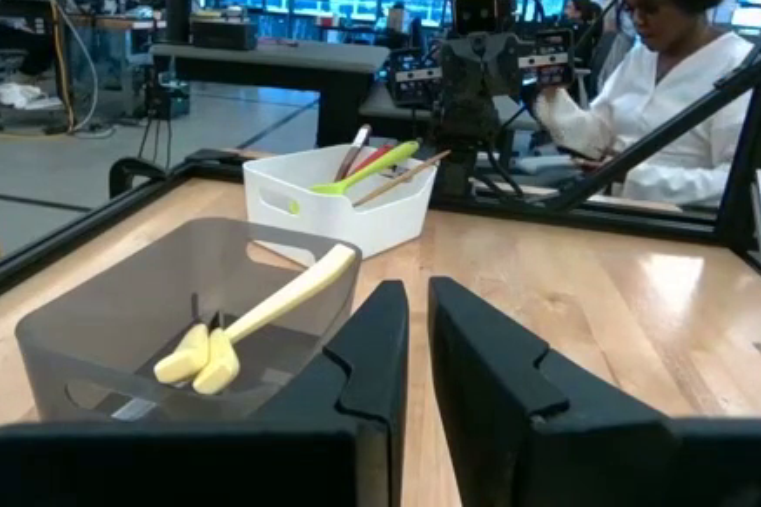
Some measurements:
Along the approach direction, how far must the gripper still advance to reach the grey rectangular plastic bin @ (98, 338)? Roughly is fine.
8 in forward.

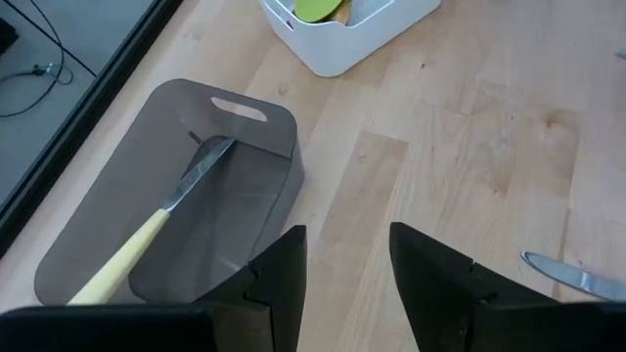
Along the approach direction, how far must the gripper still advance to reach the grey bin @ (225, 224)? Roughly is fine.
7 in forward.

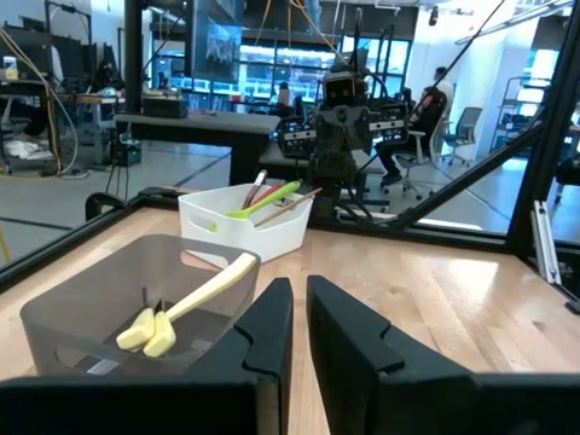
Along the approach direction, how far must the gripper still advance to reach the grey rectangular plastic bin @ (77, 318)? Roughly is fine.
8 in forward.

